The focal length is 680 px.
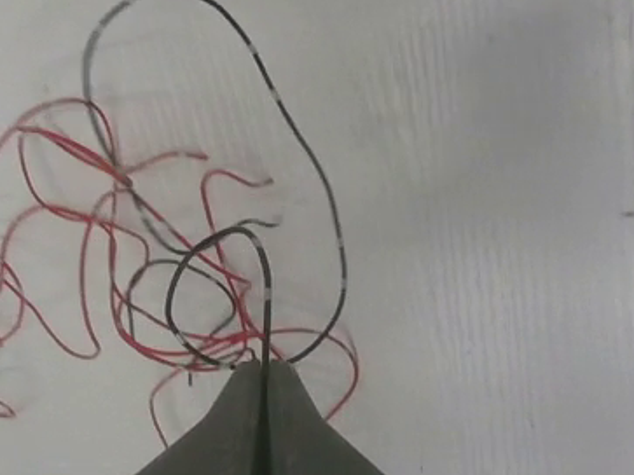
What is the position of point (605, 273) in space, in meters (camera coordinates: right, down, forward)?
(0.091, 0.012, 0.223)

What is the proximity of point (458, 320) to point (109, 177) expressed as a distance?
0.475ft

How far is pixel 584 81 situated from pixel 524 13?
0.03 meters

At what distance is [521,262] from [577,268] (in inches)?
0.67

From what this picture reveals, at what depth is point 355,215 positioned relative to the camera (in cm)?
24.2

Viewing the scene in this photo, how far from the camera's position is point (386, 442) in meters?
0.27

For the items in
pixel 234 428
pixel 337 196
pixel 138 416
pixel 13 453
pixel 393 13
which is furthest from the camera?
pixel 13 453

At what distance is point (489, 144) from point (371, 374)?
0.10 m

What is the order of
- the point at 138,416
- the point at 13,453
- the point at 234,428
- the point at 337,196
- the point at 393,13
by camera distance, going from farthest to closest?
the point at 13,453 → the point at 138,416 → the point at 337,196 → the point at 393,13 → the point at 234,428

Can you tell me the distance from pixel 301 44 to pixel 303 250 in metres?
0.07

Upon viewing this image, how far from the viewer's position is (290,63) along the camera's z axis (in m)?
0.23

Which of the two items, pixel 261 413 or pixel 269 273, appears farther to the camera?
pixel 269 273

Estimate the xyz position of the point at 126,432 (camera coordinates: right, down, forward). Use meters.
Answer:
(-0.089, 0.091, 0.307)

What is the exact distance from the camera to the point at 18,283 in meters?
0.30

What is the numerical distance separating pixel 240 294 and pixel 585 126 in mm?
134

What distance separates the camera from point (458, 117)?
8.76 inches

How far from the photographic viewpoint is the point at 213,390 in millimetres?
284

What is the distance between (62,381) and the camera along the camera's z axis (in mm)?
310

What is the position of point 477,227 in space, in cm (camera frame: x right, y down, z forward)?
(5.3, -0.3, 23.0)

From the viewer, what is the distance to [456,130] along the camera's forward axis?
8.81 inches

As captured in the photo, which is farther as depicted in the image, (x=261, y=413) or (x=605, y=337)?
(x=605, y=337)

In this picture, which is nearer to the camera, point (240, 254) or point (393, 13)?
point (393, 13)

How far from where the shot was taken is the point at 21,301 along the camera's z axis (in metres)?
0.30
